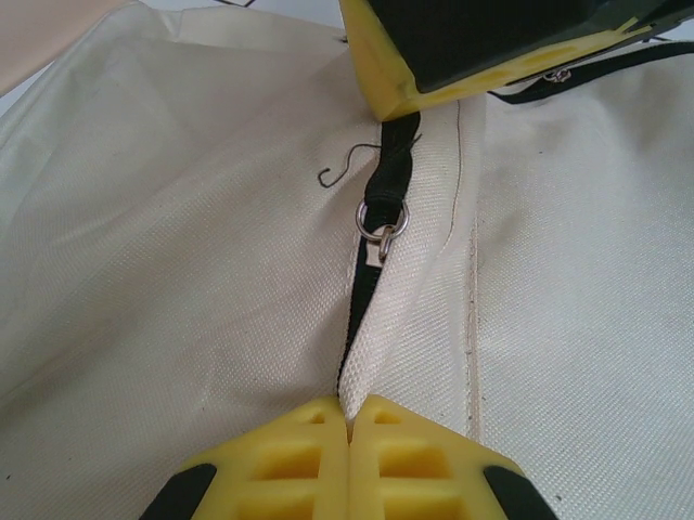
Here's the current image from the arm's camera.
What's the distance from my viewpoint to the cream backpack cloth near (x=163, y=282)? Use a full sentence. Seen from the camera, the cream backpack cloth near (x=163, y=282) lies at a depth of 12.0 centimeters.
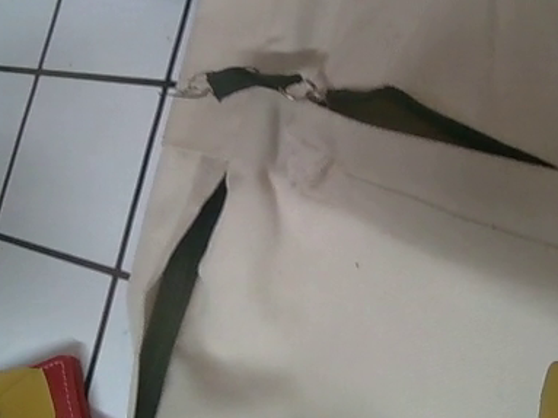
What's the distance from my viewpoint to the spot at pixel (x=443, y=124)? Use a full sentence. Seen from the camera, the spot at pixel (x=443, y=124) lies at a depth of 18.3 centimeters.
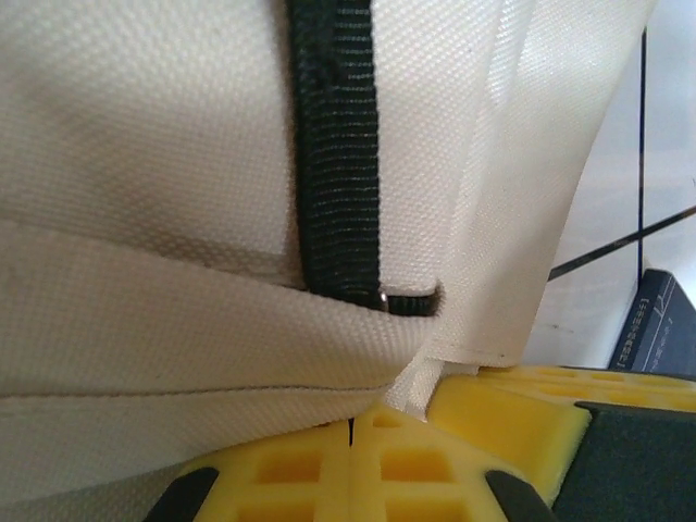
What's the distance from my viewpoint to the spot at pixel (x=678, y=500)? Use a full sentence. Seen from the camera, the spot at pixel (x=678, y=500) lies at a depth of 7.6 centimeters.
